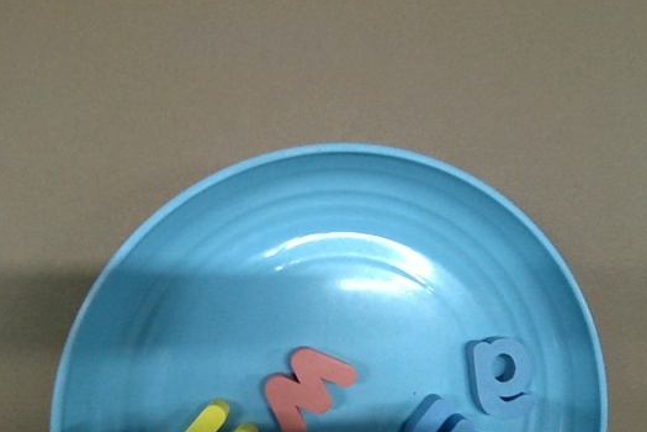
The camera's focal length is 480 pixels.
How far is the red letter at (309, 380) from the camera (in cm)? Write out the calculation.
Actual span ≈ 3.1 cm
Edge pixels: (275, 417), (333, 356)
Span in the image = √((333 − 275)² + (417 − 356)²) = 84 px
Distance from the camera = focal length × actual span / span in the image = 480 × 3.1 / 84 = 17.7 cm
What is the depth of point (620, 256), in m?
0.209
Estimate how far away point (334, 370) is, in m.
0.179
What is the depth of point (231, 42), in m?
0.185
